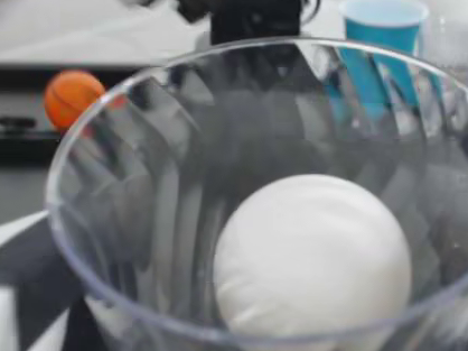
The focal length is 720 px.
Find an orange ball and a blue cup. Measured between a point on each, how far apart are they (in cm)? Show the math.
Orange ball: at (72, 90), depth: about 70.6 cm
Blue cup: at (383, 21), depth: about 74.7 cm
Gap across the image: about 32.1 cm
Depth gap = 74.7 - 70.6 = 4.1 cm
Total distance = sqrt(gap across the image^2 + depth gap^2) = sqrt(32.1^2 + 4.1^2) = 32.4 cm
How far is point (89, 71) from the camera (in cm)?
83.9
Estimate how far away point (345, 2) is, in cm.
77.0
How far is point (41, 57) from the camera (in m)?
0.92
